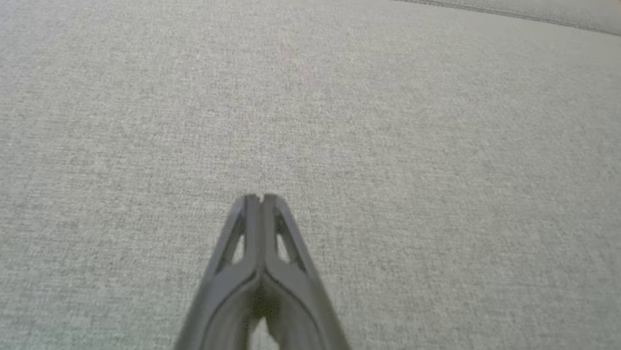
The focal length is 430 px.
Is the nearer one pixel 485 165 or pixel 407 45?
pixel 485 165

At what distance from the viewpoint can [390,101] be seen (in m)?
0.24

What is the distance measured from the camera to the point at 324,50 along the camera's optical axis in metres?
0.27

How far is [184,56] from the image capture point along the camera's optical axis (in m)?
0.24

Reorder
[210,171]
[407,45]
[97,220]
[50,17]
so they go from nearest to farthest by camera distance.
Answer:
[97,220] < [210,171] < [50,17] < [407,45]

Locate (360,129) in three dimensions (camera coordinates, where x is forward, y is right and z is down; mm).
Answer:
(217, 24, -22)

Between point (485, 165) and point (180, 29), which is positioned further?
point (180, 29)

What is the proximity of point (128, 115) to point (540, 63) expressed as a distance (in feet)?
0.94

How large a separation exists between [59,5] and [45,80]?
10.4cm

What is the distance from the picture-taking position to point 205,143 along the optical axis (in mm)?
186

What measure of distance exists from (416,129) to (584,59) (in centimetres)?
20.8

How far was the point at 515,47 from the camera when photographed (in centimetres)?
34.3

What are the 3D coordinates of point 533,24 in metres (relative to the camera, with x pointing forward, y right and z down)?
(0.421, 0.207, -0.140)

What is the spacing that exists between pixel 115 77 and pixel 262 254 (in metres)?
0.17

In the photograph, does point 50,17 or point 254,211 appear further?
point 50,17

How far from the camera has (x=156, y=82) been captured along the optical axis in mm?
214

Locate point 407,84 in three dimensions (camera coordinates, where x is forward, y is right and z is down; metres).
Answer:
(0.259, 0.056, -0.053)

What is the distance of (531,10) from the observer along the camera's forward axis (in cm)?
63.6

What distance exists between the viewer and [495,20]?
16.09 inches

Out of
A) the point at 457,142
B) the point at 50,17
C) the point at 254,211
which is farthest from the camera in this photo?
the point at 50,17

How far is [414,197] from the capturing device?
0.19 metres

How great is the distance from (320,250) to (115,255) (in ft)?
0.24

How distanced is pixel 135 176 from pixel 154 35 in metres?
0.13
